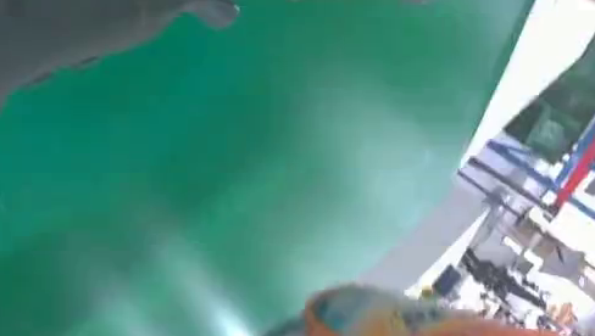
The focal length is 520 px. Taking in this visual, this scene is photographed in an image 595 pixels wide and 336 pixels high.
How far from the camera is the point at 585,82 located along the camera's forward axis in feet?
7.70

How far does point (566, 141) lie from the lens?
2557mm

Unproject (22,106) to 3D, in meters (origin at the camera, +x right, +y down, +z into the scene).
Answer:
(-0.142, -0.032, 0.273)

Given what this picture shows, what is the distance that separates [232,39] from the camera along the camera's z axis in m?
0.36

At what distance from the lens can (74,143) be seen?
0.32m

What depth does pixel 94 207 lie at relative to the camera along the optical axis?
36.6 cm

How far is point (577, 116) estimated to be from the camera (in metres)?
2.46

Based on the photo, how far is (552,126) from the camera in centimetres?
253.1

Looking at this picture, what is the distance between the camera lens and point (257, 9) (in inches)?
14.00

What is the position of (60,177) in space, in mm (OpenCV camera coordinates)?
(-144, 5, 324)

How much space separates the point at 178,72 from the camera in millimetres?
340

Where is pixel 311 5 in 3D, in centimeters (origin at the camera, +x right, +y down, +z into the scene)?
(1.1, -12.5, 39.4)
